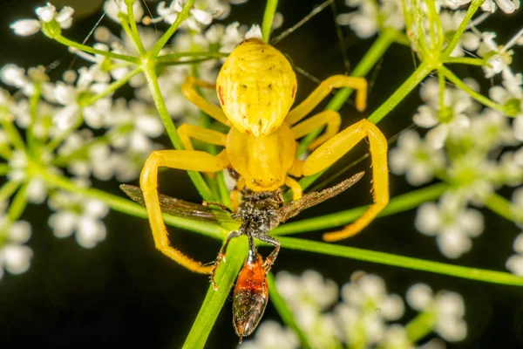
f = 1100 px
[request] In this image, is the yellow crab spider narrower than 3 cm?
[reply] yes
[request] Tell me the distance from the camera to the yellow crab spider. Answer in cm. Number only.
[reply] 6.5
